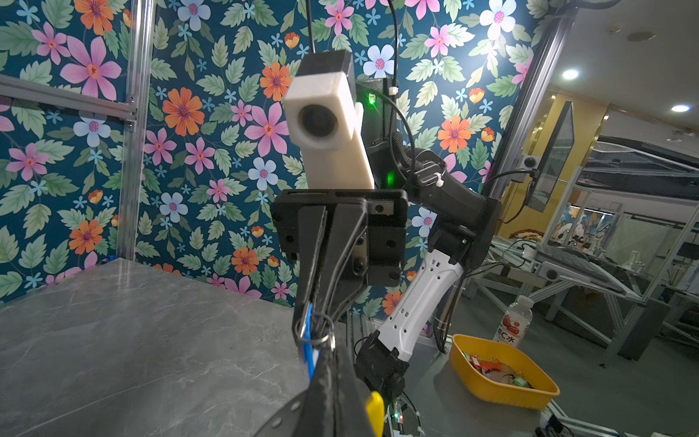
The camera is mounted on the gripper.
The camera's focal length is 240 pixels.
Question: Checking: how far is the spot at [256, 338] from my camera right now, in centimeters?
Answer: 58.6 centimeters

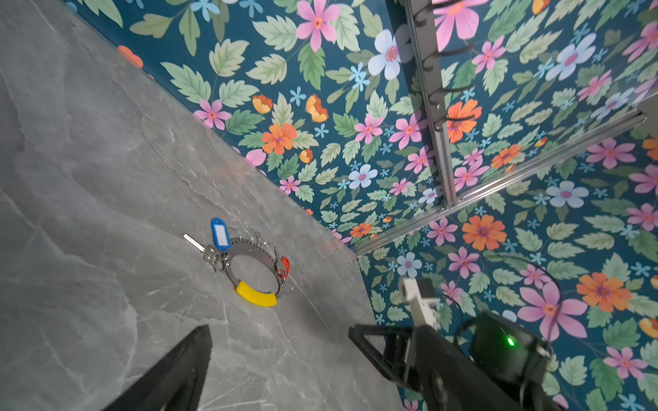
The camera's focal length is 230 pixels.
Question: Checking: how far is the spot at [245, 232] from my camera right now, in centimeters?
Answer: 37.9 centimeters

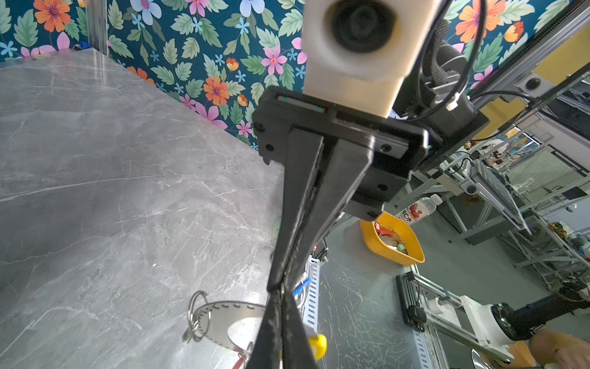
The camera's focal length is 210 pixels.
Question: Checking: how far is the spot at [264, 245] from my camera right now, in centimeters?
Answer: 51.6 centimeters

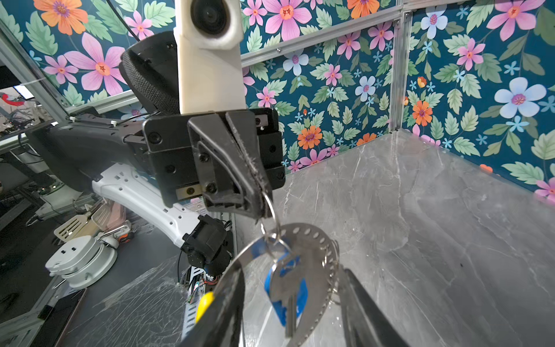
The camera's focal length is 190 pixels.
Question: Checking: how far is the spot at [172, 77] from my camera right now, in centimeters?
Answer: 18.5 centimeters

